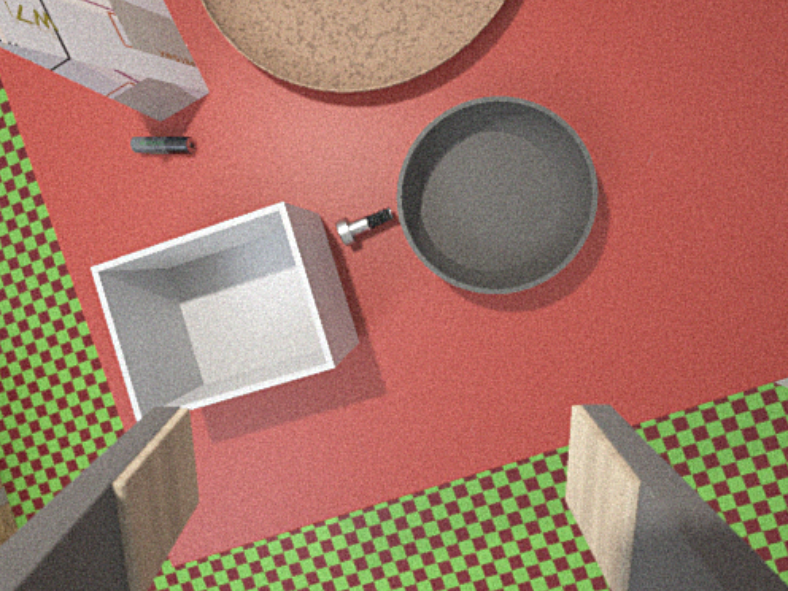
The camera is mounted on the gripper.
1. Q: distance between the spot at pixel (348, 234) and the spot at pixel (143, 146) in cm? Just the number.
19
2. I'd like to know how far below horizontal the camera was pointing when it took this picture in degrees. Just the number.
82
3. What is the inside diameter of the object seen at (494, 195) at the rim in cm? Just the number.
13
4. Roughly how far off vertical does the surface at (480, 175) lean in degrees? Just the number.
90
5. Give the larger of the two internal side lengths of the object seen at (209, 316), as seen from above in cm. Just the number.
13
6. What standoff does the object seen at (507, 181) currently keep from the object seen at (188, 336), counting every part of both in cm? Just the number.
7
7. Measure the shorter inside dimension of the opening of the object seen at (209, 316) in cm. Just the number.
10
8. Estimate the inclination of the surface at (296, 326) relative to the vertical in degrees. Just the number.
90
